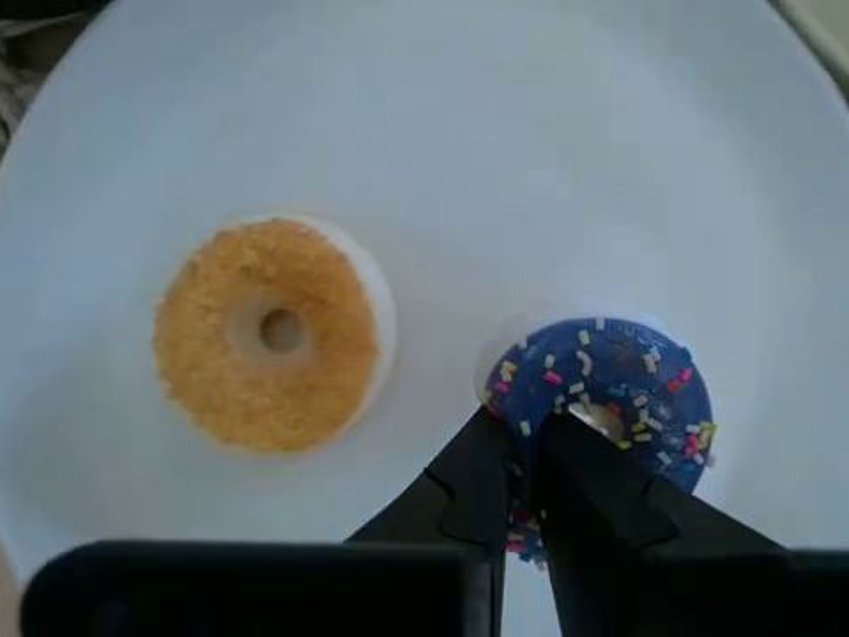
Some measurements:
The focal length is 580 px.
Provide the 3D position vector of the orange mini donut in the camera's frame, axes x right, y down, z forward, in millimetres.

(-36, 5, 113)

